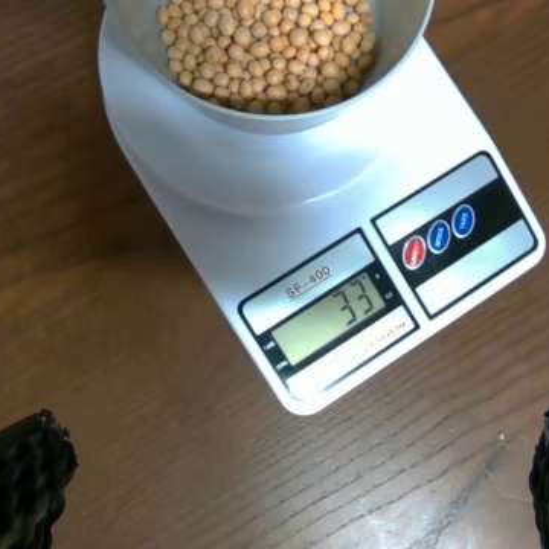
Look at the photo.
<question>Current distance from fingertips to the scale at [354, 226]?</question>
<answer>146 mm</answer>
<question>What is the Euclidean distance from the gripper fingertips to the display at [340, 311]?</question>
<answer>133 mm</answer>
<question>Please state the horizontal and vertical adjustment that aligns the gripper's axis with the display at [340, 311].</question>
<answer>right: 16 mm, down: 42 mm</answer>
